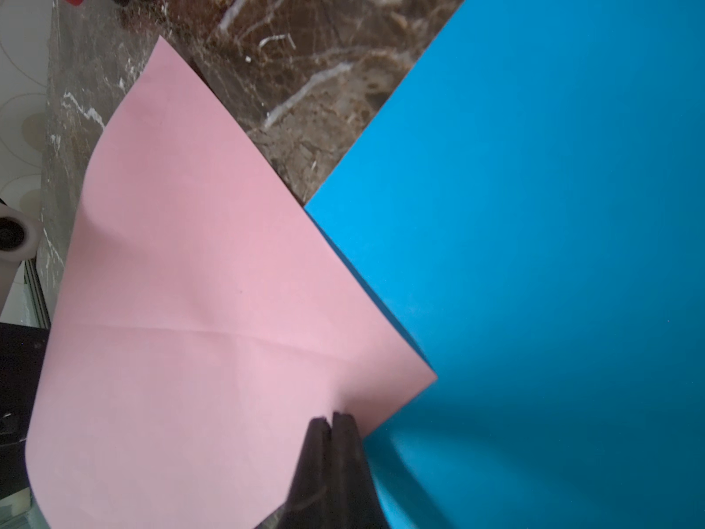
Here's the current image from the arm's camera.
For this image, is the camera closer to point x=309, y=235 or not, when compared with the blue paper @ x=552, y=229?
No
